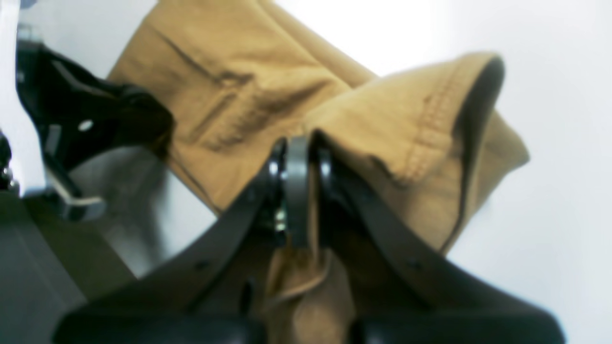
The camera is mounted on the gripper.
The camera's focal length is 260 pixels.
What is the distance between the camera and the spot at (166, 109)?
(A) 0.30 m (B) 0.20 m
(B) 0.20 m
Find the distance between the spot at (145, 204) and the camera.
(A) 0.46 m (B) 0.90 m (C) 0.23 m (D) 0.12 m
(C) 0.23 m
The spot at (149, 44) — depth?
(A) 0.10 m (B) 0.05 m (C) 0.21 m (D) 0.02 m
(C) 0.21 m
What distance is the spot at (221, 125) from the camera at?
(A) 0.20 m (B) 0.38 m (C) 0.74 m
(A) 0.20 m
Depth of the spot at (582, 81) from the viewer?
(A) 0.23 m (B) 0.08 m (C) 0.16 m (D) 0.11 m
(C) 0.16 m
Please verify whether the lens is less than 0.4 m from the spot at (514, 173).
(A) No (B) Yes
(B) Yes
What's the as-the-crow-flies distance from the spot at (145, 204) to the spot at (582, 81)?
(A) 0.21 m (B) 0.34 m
(B) 0.34 m
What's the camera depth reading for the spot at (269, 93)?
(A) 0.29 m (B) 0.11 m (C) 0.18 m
(C) 0.18 m
